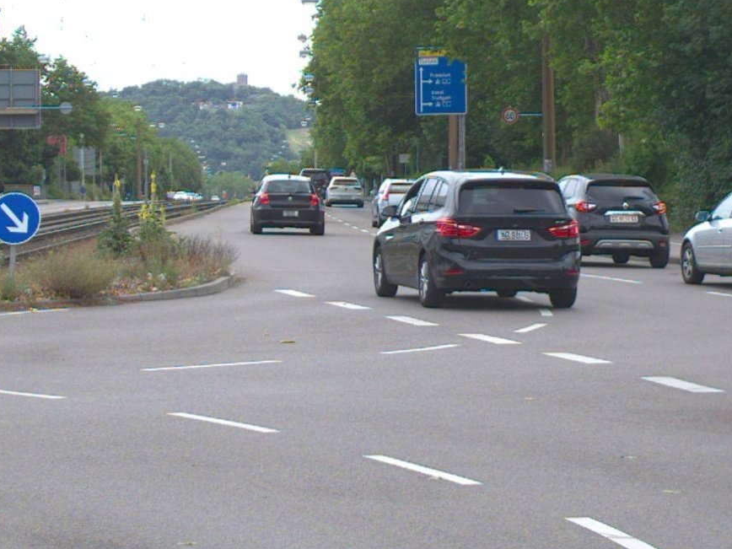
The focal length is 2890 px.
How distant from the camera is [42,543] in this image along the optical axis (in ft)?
41.3

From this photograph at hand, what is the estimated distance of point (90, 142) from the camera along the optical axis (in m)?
33.1

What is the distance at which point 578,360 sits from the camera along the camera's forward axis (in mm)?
24477

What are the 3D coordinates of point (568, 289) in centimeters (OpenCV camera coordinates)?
(230, 17, 3281)

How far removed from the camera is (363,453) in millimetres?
16492

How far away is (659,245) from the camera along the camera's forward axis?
48.1 m

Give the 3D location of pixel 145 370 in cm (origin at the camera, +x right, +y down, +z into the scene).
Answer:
(-175, 76, 2299)

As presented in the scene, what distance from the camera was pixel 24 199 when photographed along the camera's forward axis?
1304 inches

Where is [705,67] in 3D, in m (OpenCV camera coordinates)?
(8.12, -4.93, 69.17)

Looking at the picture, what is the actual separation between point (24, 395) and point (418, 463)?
510cm

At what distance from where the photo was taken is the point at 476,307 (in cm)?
3281

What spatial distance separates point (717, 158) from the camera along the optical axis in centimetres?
6946

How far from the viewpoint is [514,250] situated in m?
32.1
